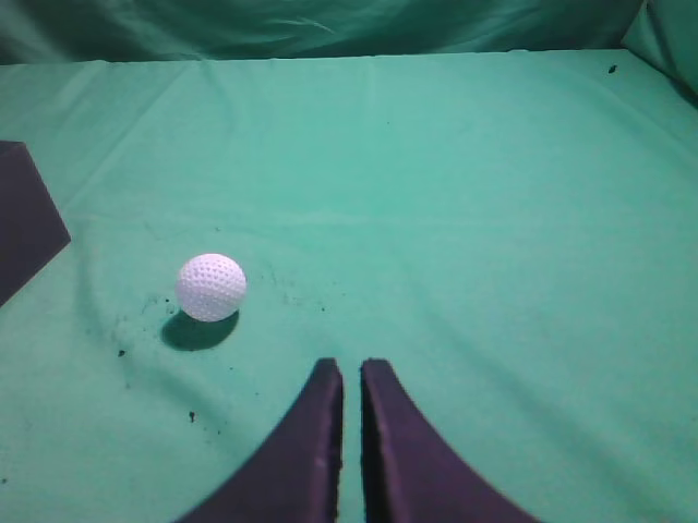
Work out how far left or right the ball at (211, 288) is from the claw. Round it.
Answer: 7 cm to the left
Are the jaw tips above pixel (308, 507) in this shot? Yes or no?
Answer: yes
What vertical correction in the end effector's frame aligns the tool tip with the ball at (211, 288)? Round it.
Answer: 7 cm down
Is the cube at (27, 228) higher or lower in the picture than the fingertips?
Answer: higher
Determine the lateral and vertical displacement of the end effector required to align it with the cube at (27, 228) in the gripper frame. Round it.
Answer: 20 cm to the left, then 6 cm down
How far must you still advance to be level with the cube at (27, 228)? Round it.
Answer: ~23 cm
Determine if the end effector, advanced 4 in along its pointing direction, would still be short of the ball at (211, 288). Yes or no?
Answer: yes
